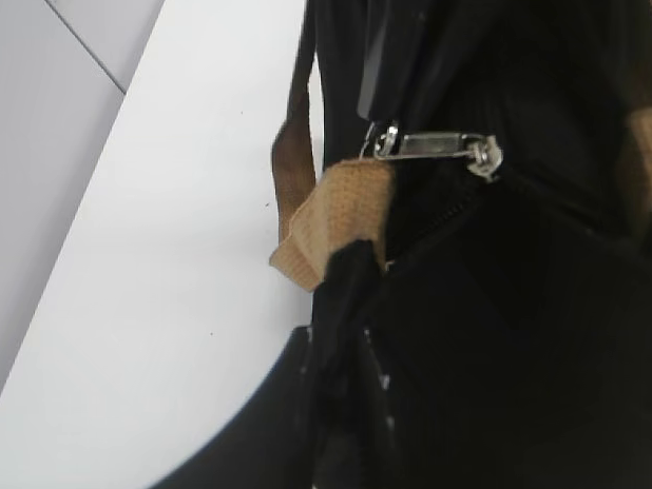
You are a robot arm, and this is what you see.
| nearest pick (the spot at (294, 320), the spot at (206, 197)) | The spot at (294, 320). |
| the spot at (49, 199) camera distance | 34.4cm. |
| dist the spot at (206, 197) to the spot at (122, 391) | 11.7cm. |
| farther item, the spot at (190, 230) vs the spot at (77, 89) | The spot at (77, 89). |
| estimated depth of the spot at (122, 391) | 26.6cm. |
